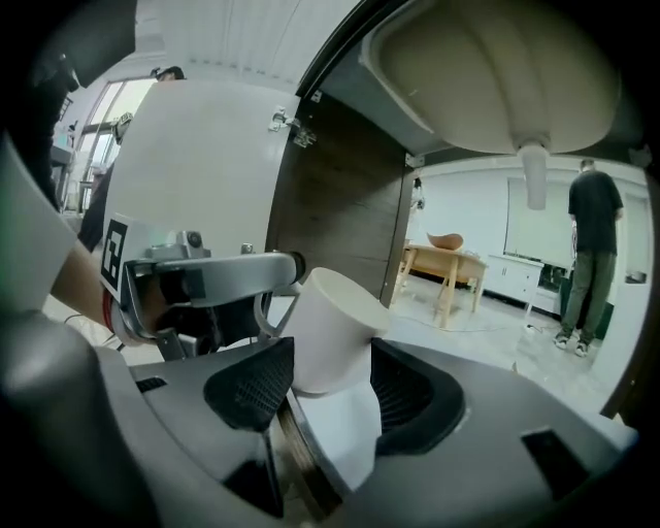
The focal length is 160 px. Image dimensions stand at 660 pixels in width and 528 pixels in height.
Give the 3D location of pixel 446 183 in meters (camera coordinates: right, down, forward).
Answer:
(2.913, -2.033, 3.160)

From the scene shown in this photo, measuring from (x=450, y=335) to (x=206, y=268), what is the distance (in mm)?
1030

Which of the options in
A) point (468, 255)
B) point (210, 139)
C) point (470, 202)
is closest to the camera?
point (210, 139)

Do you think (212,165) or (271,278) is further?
(212,165)

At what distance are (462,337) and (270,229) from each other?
3.433ft

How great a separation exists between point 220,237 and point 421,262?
1.136 metres

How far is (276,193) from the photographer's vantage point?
0.292 metres

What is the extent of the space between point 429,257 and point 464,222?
315.4 centimetres

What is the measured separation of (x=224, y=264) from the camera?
0.083 m

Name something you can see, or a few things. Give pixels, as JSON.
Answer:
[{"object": "rounded sink basin", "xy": [505, 72]}, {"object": "cup", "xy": [330, 322]}]

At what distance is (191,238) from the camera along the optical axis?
12.5 centimetres

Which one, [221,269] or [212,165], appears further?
[212,165]

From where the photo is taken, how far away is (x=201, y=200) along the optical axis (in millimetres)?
213

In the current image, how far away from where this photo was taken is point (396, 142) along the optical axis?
42.7 cm

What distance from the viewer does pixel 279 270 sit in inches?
3.89

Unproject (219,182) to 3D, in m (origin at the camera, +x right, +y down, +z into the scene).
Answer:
(-0.196, -0.142, 0.220)

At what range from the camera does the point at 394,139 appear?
0.419m

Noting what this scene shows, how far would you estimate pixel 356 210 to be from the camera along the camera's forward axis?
15.69 inches
